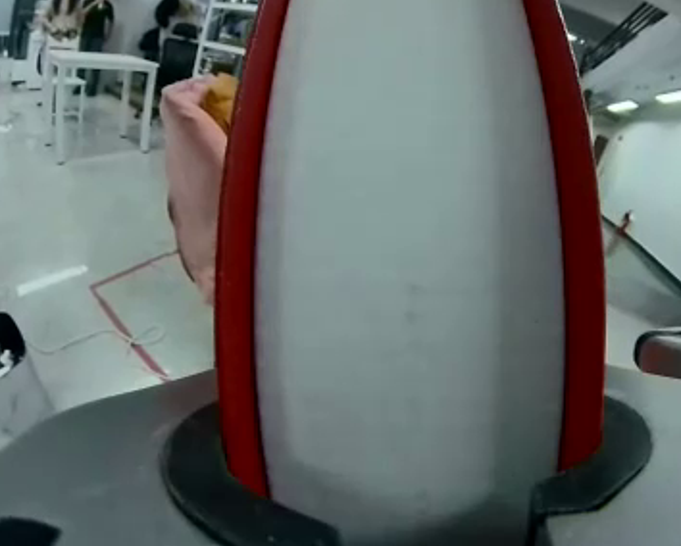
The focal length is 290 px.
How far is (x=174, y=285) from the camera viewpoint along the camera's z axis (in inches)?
48.36

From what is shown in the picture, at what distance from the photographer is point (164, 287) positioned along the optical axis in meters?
1.205

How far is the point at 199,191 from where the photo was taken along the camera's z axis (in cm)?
62.3

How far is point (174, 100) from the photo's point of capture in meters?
0.454

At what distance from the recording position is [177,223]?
75.6cm

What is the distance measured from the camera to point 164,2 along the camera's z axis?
351.2 centimetres

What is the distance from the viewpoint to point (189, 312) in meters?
1.134

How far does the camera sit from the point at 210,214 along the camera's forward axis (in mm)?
659
